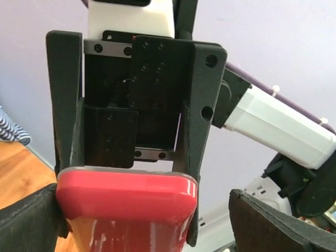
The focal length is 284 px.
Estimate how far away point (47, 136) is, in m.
0.72
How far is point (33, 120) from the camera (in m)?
0.70
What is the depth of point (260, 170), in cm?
74.6
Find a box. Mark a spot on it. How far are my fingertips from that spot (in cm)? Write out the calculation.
Where the fingertips would meet: pixel (145, 192), depth ≈ 14.9 cm
Box: pixel (128, 223), depth ≈ 12.5 cm
Ahead = object depth - fingertip depth = 12.5 - 14.9 = -2.4 cm
Right of the fingertips ≈ -0.7 cm
Down from the fingertips ≈ 1.1 cm
Distance = sqrt(ahead^2 + right^2 + down^2) = sqrt((-2.4)^2 + (-0.7)^2 + 1.1^2) = 2.7 cm
